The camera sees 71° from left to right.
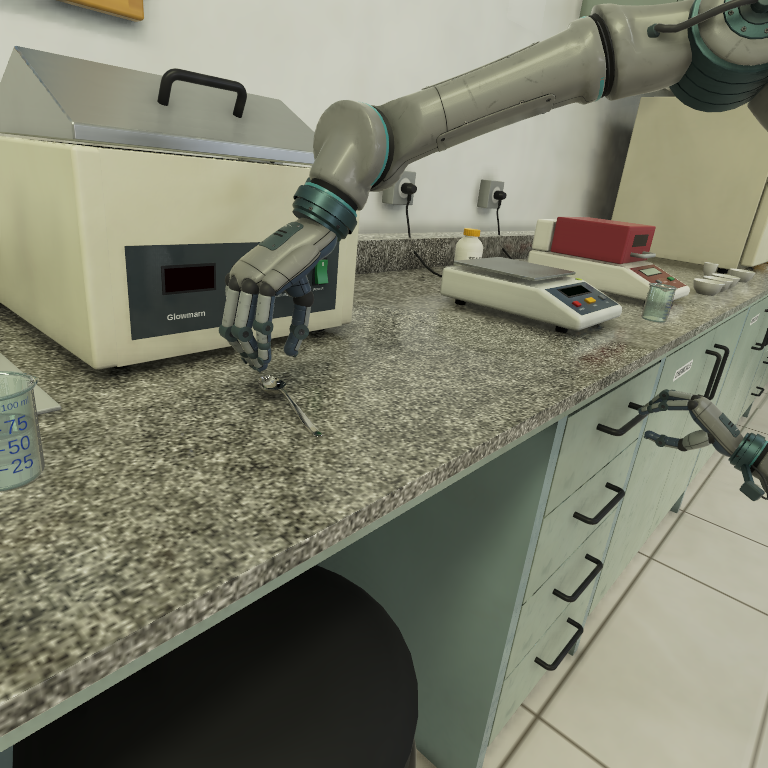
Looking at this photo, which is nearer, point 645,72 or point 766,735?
point 645,72

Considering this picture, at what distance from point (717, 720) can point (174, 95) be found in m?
1.708

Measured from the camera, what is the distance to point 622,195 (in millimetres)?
2213

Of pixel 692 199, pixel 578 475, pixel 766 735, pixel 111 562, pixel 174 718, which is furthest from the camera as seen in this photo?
pixel 692 199

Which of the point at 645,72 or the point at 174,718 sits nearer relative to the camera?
the point at 174,718

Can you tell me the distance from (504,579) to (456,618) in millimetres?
159

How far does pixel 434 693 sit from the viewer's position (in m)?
1.096

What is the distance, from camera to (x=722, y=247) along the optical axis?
79.54 inches

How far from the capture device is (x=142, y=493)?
39.5 centimetres

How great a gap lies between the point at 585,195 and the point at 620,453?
1.581 metres

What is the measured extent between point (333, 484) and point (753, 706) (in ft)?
5.008

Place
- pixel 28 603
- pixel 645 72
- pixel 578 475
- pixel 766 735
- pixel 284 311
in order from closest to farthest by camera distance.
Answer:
pixel 28 603 < pixel 645 72 < pixel 284 311 < pixel 578 475 < pixel 766 735

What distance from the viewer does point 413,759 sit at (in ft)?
1.709

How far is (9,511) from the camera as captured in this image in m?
0.362

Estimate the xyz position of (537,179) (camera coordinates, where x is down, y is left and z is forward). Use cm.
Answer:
(-75.1, -56.4, 198.6)

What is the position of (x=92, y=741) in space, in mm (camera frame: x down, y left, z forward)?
(266, 217, 402)

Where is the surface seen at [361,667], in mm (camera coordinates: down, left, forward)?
(254, 20, 484)

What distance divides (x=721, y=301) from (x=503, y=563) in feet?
3.378

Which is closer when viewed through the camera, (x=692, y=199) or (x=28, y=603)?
(x=28, y=603)

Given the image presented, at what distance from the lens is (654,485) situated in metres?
1.560

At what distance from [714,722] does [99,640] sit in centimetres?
155.6

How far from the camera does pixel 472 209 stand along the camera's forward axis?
174.0cm

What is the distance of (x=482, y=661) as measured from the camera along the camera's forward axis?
0.988m
